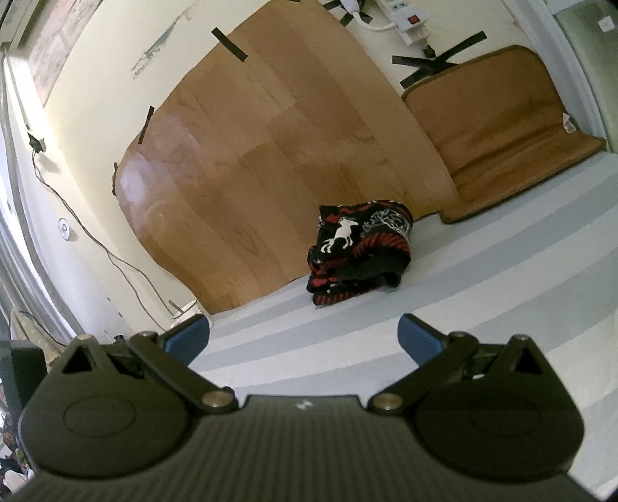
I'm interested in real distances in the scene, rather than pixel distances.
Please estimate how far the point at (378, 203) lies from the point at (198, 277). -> 464 millimeters
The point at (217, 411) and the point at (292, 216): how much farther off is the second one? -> 515 millimeters
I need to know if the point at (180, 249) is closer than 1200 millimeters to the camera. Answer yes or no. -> yes
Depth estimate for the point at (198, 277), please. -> 670 millimeters
